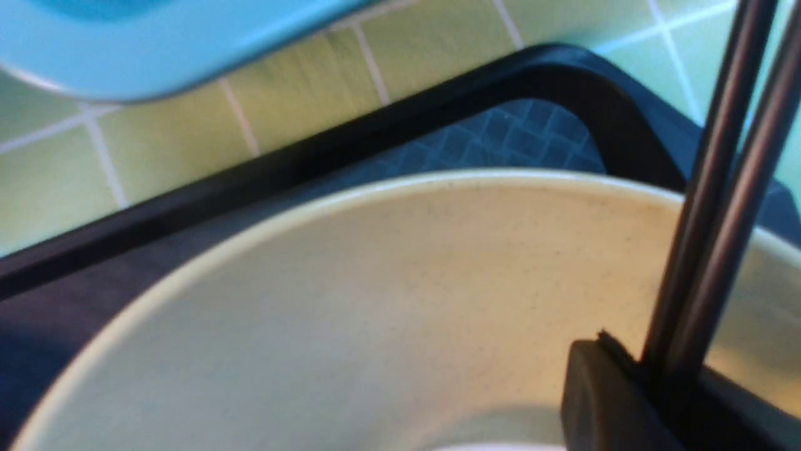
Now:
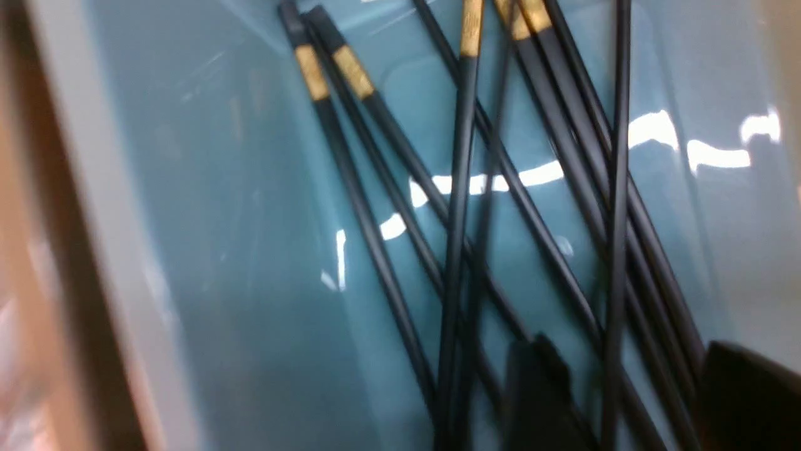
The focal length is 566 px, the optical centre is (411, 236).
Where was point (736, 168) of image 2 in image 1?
out of view
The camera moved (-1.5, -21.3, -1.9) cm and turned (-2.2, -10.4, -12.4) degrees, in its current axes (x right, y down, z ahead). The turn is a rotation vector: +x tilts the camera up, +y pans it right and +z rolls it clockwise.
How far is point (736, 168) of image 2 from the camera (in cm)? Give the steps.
Match in image 1: out of view, so can't triangulate
Depth by eye ≈ 18.7 cm
